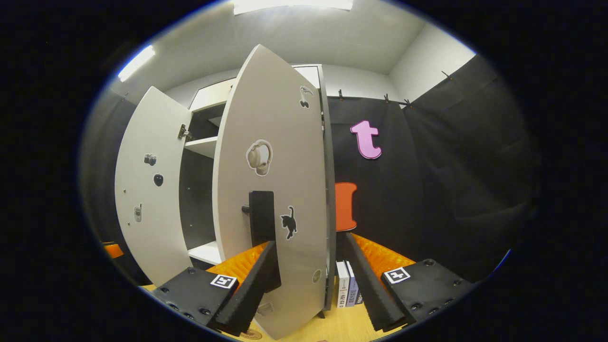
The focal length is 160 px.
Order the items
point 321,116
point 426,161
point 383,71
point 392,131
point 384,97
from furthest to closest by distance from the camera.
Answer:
1. point 383,71
2. point 384,97
3. point 392,131
4. point 426,161
5. point 321,116

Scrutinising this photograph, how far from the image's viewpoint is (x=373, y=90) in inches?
59.01

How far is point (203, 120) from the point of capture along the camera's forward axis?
54.3 centimetres

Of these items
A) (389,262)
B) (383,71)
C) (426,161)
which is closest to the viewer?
(389,262)

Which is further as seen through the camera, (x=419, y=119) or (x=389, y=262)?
(x=419, y=119)

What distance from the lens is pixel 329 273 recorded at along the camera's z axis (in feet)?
1.167

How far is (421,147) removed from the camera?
0.884 m

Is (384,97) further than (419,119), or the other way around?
(384,97)

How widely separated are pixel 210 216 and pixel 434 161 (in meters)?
1.426

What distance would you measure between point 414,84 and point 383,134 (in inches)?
47.46

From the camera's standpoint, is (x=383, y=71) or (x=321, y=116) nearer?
(x=321, y=116)

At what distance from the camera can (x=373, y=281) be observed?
0.205 ft

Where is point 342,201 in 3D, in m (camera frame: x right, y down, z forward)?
(0.235, 0.190, 0.914)

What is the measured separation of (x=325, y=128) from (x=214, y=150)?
0.448m

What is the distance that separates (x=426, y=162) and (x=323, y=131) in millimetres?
932

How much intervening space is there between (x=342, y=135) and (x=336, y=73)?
4.345 ft

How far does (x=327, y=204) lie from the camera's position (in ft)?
1.275

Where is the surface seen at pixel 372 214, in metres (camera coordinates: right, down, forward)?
(0.445, 0.294, 0.892)

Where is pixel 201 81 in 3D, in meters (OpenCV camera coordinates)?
(-1.287, -1.318, 1.204)

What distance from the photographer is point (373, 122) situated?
1.014 metres

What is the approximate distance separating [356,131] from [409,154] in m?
0.454

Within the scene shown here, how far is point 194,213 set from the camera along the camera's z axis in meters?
0.507

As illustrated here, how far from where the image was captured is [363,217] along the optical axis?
35.20 inches
